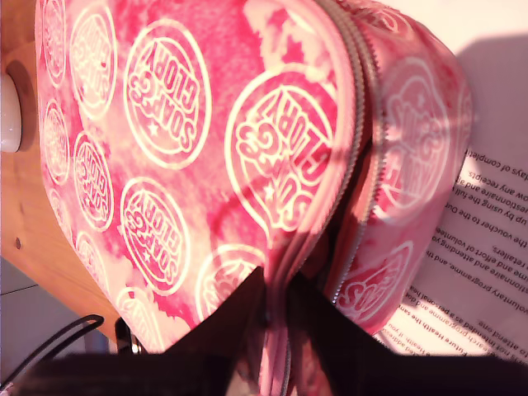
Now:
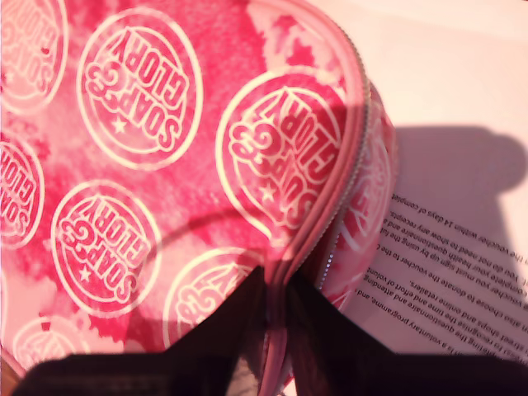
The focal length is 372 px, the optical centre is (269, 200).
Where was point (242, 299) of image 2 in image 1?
on the gripper
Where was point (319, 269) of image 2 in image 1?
moved
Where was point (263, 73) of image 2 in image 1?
moved
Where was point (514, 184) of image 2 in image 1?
out of view
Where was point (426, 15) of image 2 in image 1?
out of view
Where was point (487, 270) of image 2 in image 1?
out of view
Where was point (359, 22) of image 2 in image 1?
out of view
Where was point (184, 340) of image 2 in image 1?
on the gripper
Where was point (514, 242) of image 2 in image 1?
out of view
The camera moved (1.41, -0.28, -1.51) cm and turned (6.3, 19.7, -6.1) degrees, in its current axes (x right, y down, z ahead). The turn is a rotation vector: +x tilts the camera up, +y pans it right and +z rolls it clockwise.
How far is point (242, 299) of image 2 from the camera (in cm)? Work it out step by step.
Same point in image 1: it moves with the camera, so can't triangulate
Depth ~ 10.3 cm
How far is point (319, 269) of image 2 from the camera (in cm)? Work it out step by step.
Same point in image 1: it moved, so can't triangulate
Depth ~ 11.5 cm
